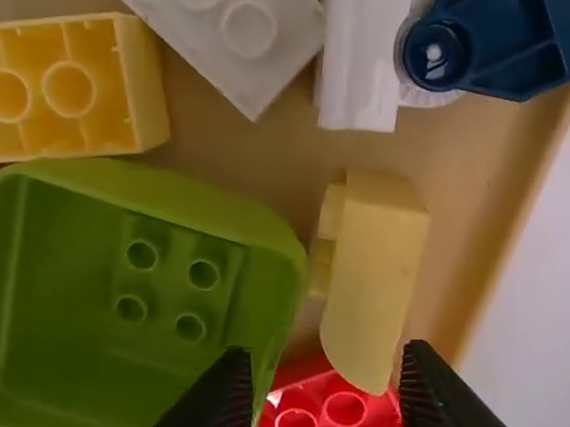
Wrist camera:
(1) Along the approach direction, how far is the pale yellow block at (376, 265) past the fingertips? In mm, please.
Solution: 21 mm.
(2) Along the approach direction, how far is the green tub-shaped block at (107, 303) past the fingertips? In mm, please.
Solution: 33 mm.
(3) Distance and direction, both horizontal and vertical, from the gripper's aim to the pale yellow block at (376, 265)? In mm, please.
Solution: 11 mm right / 10 mm up.
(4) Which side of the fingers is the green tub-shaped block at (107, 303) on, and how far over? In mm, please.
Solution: 59 mm left.
